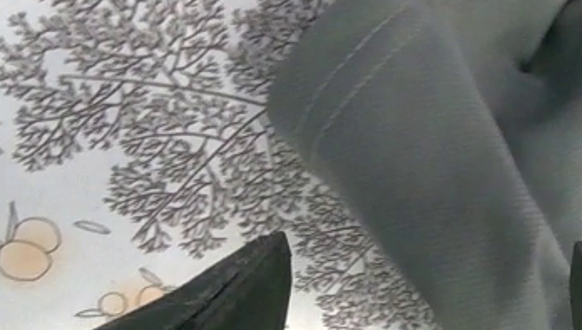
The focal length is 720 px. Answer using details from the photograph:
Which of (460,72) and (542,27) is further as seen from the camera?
(542,27)

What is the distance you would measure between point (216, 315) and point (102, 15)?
0.332ft

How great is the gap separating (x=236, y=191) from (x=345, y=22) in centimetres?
5.3

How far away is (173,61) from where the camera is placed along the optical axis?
0.618 ft

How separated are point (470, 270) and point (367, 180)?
35 millimetres

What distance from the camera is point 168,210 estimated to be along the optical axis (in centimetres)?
19.0

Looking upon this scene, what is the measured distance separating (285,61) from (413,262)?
0.196ft

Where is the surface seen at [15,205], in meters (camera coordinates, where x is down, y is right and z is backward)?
(0.009, -0.061, -0.179)

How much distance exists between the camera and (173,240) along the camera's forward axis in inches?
7.52

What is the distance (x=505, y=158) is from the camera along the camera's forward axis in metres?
0.175

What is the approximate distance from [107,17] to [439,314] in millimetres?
109

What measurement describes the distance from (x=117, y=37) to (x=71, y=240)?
0.049m

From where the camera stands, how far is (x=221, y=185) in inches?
7.65

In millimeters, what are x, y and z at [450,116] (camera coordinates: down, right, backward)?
(-12, 40, -176)

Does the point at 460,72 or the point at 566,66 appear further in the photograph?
the point at 566,66

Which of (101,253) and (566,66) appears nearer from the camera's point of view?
(101,253)

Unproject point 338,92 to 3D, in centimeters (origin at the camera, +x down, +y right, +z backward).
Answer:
(-1.8, 1.2, -18.1)

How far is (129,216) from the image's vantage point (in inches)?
7.37

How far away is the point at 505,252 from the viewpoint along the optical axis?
0.563ft

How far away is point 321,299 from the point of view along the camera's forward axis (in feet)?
0.676

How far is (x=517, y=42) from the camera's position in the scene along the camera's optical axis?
20.6 cm
